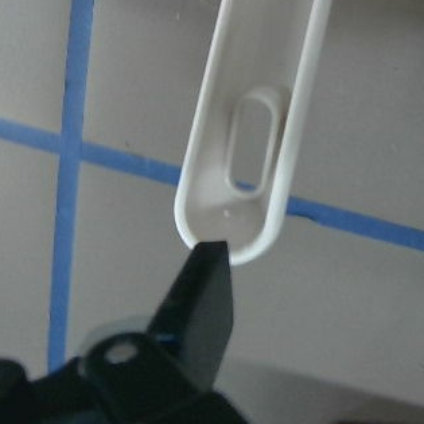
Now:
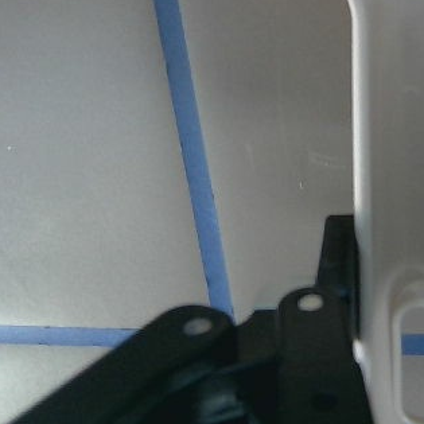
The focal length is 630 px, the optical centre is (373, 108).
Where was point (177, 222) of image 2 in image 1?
[52, 19]
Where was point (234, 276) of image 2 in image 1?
[93, 85]
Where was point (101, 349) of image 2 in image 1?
out of view
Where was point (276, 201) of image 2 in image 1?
[151, 24]
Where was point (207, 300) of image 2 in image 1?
[61, 101]
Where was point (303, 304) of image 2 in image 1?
on the gripper
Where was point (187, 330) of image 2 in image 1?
on the gripper
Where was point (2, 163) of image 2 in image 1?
out of view
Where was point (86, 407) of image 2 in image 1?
on the gripper
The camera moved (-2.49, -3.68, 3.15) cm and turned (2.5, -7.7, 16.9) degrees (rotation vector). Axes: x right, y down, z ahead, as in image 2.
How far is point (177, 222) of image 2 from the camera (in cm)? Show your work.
In image 1: (52, 19)
Lens distortion: small
Corrected for the turn = (52, 19) rotated by (-2.5, 7.7, -16.9) degrees = (145, 130)
Parallax in y = 130 - 222 = -92 px
Pixels from centre = 130 - 108 = 22 px
Depth = (focal length * move down - pixels from centre * move ahead) / parallax = (630 * (-3.68) - 22 * 3.15) / (-92) = (-2318.4 - 69.3) / (-92) = -2387.7 / (-92) = 26.0 cm
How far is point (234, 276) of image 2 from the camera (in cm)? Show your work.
In image 1: (93, 85)
Lens distortion: small
Corrected for the turn = (93, 85) rotated by (-2.5, 7.7, -16.9) degrees = (197, 179)
Parallax in y = 179 - 276 = -97 px
Pixels from centre = 179 - 108 = 71 px
Depth = (focal length * move down - pixels from centre * move ahead) / parallax = (630 * (-3.68) - 71 * 3.15) / (-97) = (-2318.4 - 223.65) / (-97) = -2542.05 / (-97) = 26.2 cm
